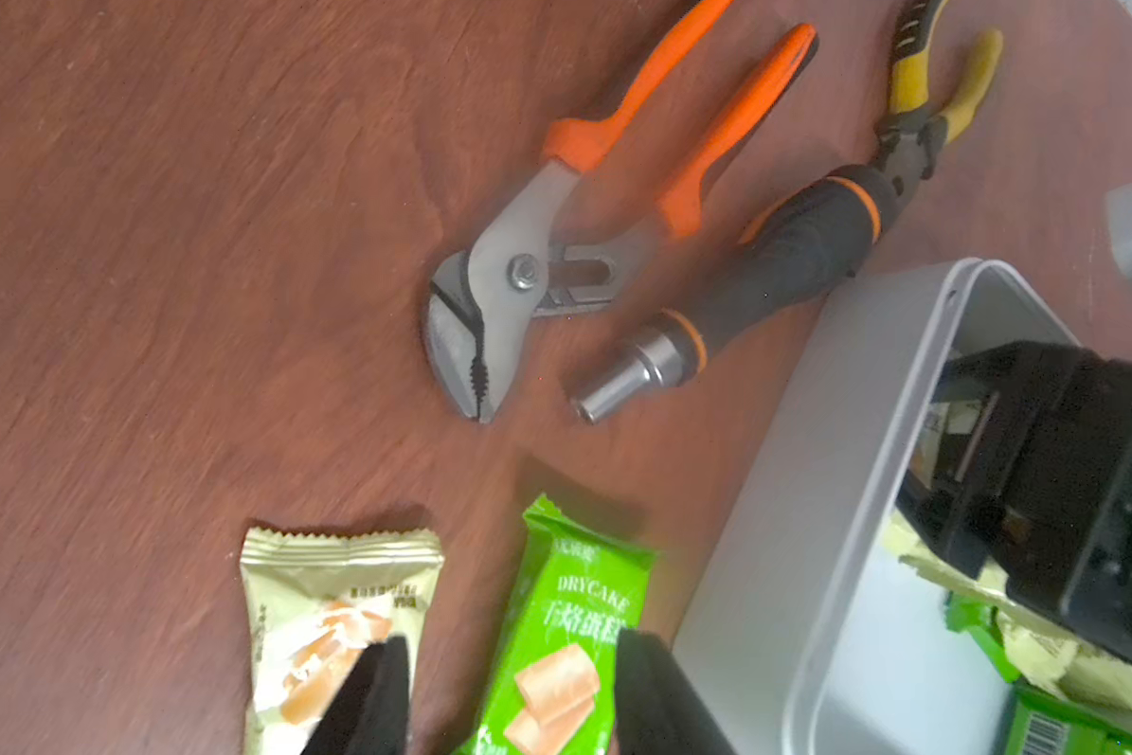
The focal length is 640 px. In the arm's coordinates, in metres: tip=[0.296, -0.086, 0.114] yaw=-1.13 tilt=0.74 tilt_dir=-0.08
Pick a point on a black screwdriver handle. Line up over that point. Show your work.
Black screwdriver handle: at (785, 264)
Spot straight below the gripper: (381, 531)
Offset right in the image ≈ 0.136 m
Offset up in the image ≈ 0.078 m
Image right, in the arm's axes = (cos(yaw), sin(yaw)) = (cos(-1.13), sin(-1.13)) = (0.427, -0.904)
Image up, in the arm's axes = (-sin(yaw), cos(yaw)) = (0.904, 0.427)
Move = offset right × image right + offset up × image up = 0.136 × (0.427, -0.904) + 0.078 × (0.904, 0.427) = (0.129, -0.090) m
Target = tip + move = (0.296, -0.086) + (0.129, -0.090) = (0.425, -0.176) m
Distance to move = √(0.129² + (-0.090)²) = 0.157 m
Lined up before the move (within 0.02 m)? 0.157 ≥ 0.02, so no
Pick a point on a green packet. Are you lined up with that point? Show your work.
Green packet: at (548, 647)
Spot straight below the gripper: (381, 531)
Offset right in the image ≈ 0.049 m
Offset up in the image ≈ -0.033 m
Image right, in the arm's axes = (cos(yaw), sin(yaw)) = (cos(-1.13), sin(-1.13)) = (0.427, -0.904)
Image up, in the arm's axes = (-sin(yaw), cos(yaw)) = (0.904, 0.427)
Move = offset right × image right + offset up × image up = 0.049 × (0.427, -0.904) + (-0.033) × (0.904, 0.427) = (-0.009, -0.058) m
Target = tip + move = (0.296, -0.086) + (-0.009, -0.058) = (0.287, -0.144) m
Distance to move = √((-0.009)² + (-0.058)²) = 0.059 m
Lined up (within 0.02 m)? 0.059 ≥ 0.02, so no
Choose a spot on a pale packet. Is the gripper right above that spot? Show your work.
Pale packet: at (313, 618)
Spot straight below the gripper: (381, 531)
Offset right in the image ≈ -0.019 m
Offset up in the image ≈ -0.017 m
Image right, in the arm's axes = (cos(yaw), sin(yaw)) = (cos(-1.13), sin(-1.13)) = (0.427, -0.904)
Image up, in the arm's axes = (-sin(yaw), cos(yaw)) = (0.904, 0.427)
Move = offset right × image right + offset up × image up = -0.019 × (0.427, -0.904) + (-0.017) × (0.904, 0.427) = (-0.023, 0.010) m
Target = tip + move = (0.296, -0.086) + (-0.023, 0.010) = (0.273, -0.076) m
Distance to move = √((-0.023)² + 0.010²) = 0.025 m
Lined up (within 0.02 m)? 0.025 ≥ 0.02, so no
